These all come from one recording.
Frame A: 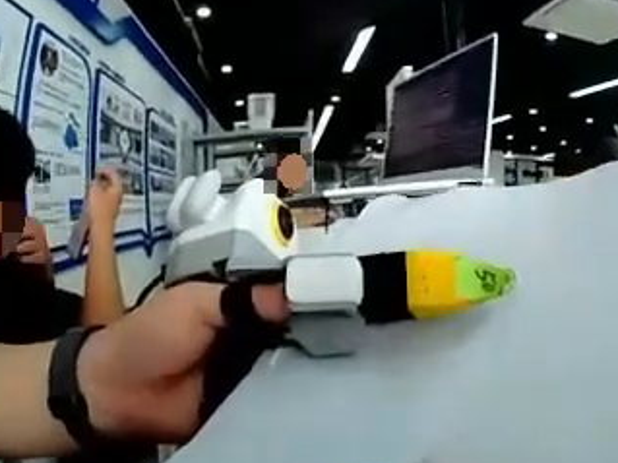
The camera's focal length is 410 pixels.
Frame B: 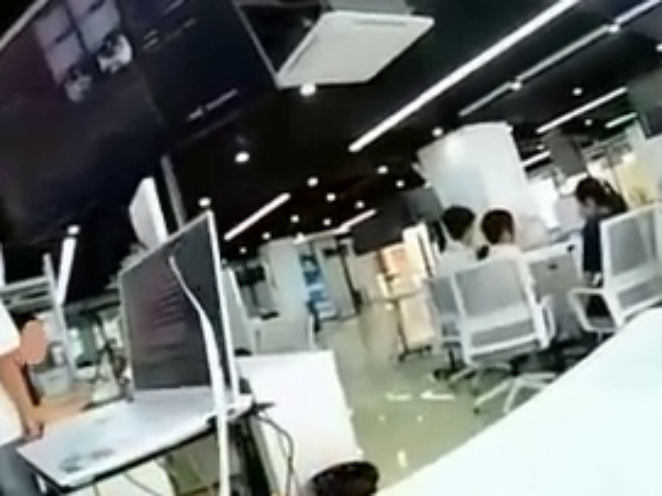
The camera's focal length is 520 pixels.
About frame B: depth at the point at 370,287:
207 inches
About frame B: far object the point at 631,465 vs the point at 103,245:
The point at 103,245
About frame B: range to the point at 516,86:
220 inches
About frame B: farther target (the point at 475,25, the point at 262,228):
The point at 262,228
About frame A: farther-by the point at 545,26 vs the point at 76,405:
100 inches
